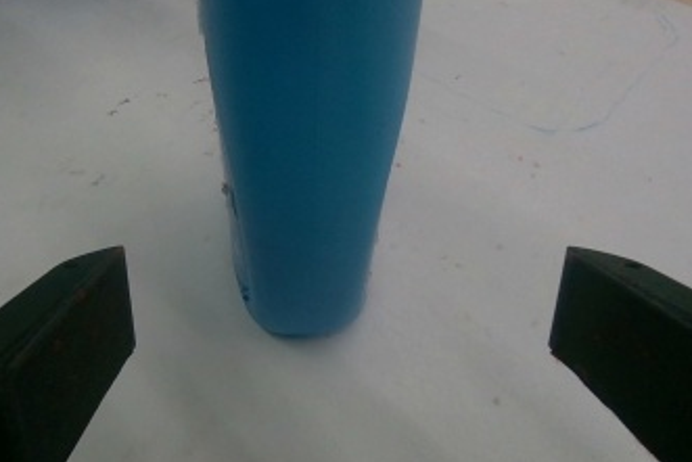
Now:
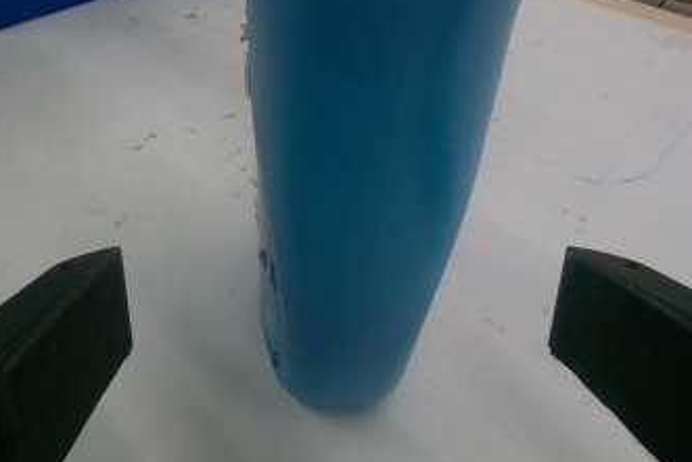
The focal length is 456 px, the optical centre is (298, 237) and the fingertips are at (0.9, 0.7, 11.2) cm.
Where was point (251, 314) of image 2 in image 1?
[224, 259]
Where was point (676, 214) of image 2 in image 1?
[623, 159]
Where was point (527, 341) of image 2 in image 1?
[483, 275]
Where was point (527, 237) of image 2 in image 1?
[485, 182]
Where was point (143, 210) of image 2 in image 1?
[119, 169]
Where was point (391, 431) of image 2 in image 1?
[356, 357]
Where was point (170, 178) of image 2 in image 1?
[145, 140]
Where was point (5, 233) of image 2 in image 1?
out of view
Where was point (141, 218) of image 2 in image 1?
[118, 177]
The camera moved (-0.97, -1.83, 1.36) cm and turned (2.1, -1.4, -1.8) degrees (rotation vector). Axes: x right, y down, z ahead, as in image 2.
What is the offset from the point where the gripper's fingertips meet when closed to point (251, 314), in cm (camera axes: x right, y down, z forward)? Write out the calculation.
Same point in image 1: (224, 259)
Lens distortion: small
With the camera's turn undone = (224, 259) rotated by (-2.1, 1.4, 1.8) degrees = (234, 274)
Parallax in y = 274 − 314 = -40 px
Pixels from centre = 274 − 237 = 37 px
Depth = (focal length × move down − pixels from centre × move ahead) ÷ parallax = (456 × (-1.83) − 37 × 1.36) ÷ (-40) = (-834.48 − 50.32) ÷ (-40) = -884.8 ÷ (-40) = 22.1 cm
Right of the camera = (x − centre x) × depth ÷ focal length = (251 − 298) × 22.1 ÷ 456 = -2.3 cm
Down from the camera = (y − centre y) × depth ÷ focal length = (314 − 237) × 22.1 ÷ 456 = 3.7 cm
Offset = (right, down, depth) − fingertips = (-2.3, 3.7, 22.1) − (0.9, 0.7, 11.2) = (-3.2, 3.0, 10.9) cm
Is that point where the fingertips would close? no
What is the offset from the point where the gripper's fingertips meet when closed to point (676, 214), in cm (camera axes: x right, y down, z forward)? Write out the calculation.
Same point in image 1: (623, 159)
Lens distortion: small
With the camera's turn undone = (623, 159) rotated by (-2.1, 1.4, 1.8) degrees = (640, 185)
Parallax in x = 640 − 676 = -36 px
Pixels from centre = 640 − 298 = 342 px
Depth = (focal length × move right − pixels from centre × move ahead) ÷ parallax = (456 × (-0.97) − 342 × 1.36) ÷ (-36) = (-442.32 − 465.12) ÷ (-36) = -907.44 ÷ (-36) = 25.2 cm
Right of the camera ≈ 21.1 cm
Down from the camera ≈ -1.3 cm
Offset = (right, down, depth) − fingertips = (21.1, -1.3, 25.2) − (0.9, 0.7, 11.2) = (20.2, -2.0, 14.0) cm
Is that point where the fingertips would close? no
